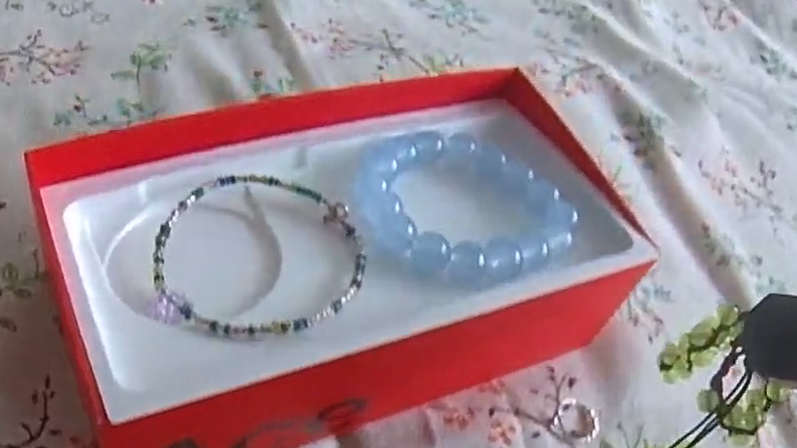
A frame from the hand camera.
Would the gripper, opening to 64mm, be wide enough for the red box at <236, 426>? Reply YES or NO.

NO

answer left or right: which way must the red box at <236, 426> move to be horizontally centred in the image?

Right

